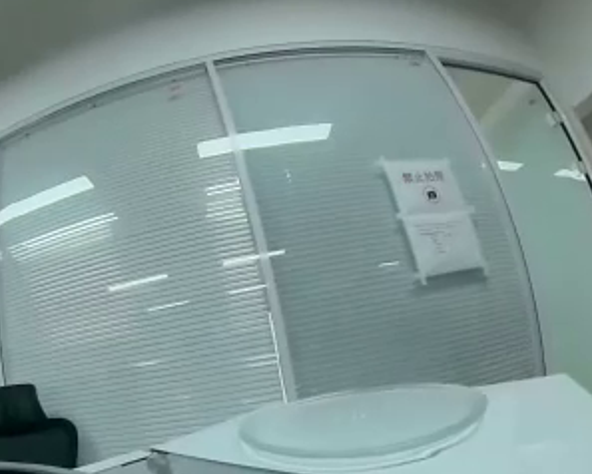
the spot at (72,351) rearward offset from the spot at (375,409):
17.2 inches
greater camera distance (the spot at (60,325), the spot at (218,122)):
the spot at (218,122)
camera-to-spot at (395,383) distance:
36.9 inches
